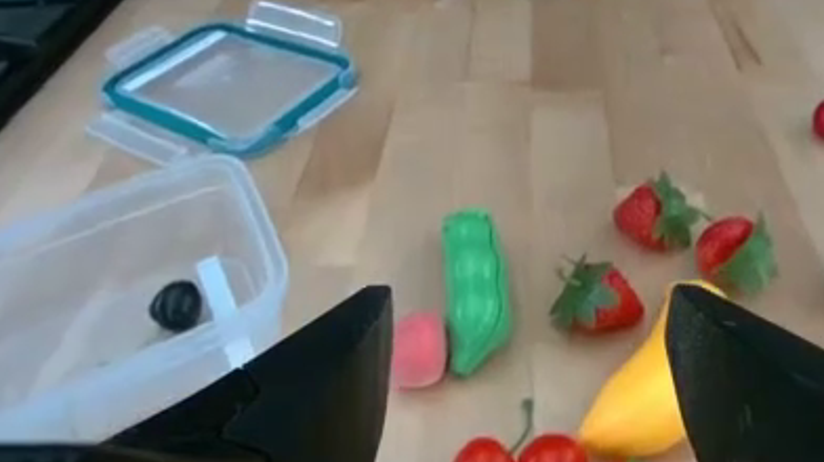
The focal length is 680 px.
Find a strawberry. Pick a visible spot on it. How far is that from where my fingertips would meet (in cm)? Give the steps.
Where the fingertips would meet: at (536, 321), depth ≈ 11.0 cm
Strawberry: at (595, 307), depth ≈ 29.5 cm
Ahead = object depth − fingertip depth = 29.5 − 11.0 = 18.5 cm
Right of the fingertips ≈ 4.3 cm
Down from the fingertips ≈ 2.7 cm
Distance = √(ahead² + right² + down²) = √(18.5² + 4.3² + 2.7²) = 19.2 cm
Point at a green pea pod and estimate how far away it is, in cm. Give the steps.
Pixel: (474, 250)
Edges: (447, 294), (507, 289)
Apparent size = √((507 − 447)² + (294 − 289)²) = 60 px
Real size ≈ 2.7 cm
Distance from the camera = focal length × real size ÷ apparent size = 680 × 2.7 ÷ 60 = 30.6 cm
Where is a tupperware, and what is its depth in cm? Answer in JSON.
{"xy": [11, 349], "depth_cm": 33.4}
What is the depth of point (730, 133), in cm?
41.3
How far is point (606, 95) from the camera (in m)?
0.453
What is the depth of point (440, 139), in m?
0.432
